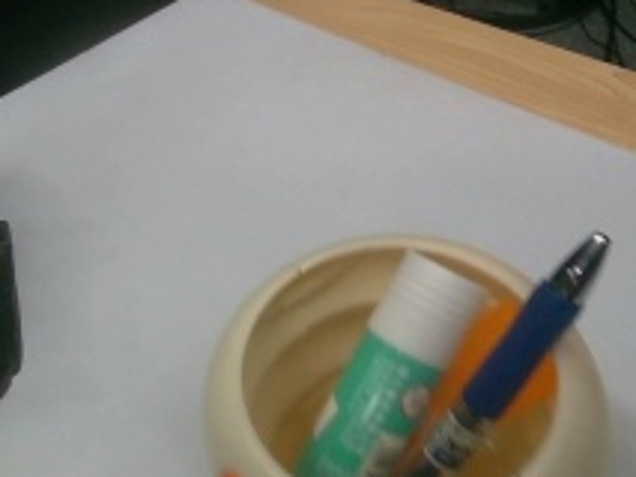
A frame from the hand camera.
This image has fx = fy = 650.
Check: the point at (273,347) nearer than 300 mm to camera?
Yes.
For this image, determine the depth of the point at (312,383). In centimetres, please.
Close to 22.0 cm.
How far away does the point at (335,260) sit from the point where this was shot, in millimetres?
I'd estimate 195 mm.
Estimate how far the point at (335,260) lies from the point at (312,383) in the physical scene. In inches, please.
About 1.9 in apart.
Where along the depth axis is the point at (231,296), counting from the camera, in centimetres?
31.3 cm, roughly.
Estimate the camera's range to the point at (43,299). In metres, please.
It's roughly 0.323 m from the lens.
